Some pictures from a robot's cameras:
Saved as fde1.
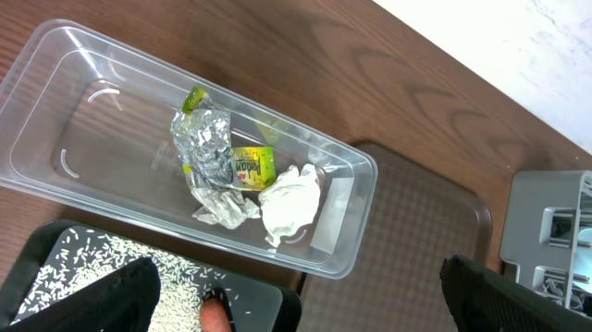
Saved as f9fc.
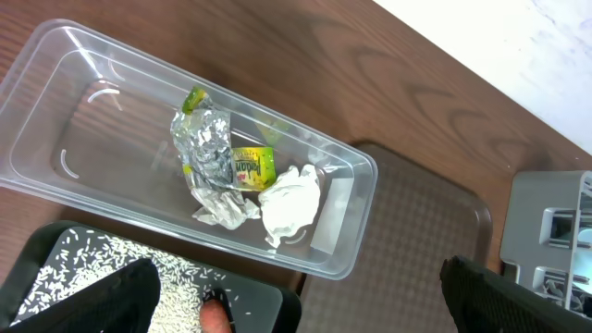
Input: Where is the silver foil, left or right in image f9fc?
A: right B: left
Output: B: left
